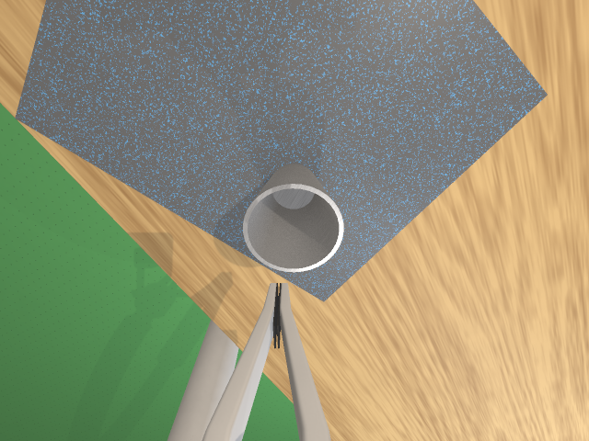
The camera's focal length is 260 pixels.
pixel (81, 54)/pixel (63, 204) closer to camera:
Pixel (81, 54)
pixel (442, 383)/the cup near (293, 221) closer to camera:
The cup near (293, 221)
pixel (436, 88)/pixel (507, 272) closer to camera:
Pixel (436, 88)
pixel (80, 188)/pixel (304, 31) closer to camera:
Pixel (304, 31)
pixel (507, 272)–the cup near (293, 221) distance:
25.8 cm
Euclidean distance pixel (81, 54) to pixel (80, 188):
110.6 cm
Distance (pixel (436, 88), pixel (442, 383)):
40.8 cm
